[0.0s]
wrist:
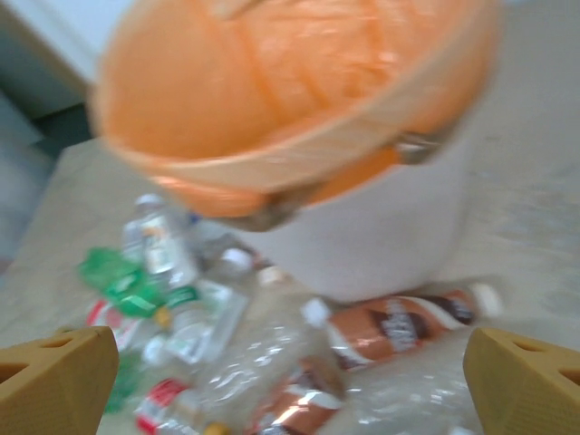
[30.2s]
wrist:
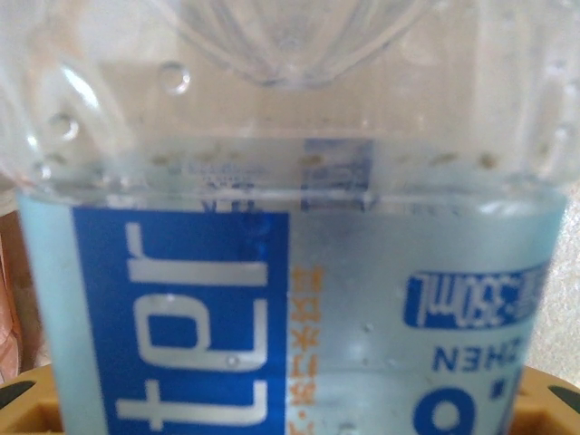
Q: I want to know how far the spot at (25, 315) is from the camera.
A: 0.115m.
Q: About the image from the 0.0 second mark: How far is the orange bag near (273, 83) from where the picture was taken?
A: Its depth is about 0.398m.
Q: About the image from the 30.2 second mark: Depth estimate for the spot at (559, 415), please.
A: The camera is 0.055m from the spot at (559, 415).
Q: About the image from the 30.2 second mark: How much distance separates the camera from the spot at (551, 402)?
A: It's roughly 0.058m from the lens.
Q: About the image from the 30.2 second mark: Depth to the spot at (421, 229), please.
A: 0.032m, roughly.
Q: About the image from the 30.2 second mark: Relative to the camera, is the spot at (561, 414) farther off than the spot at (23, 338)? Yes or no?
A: no
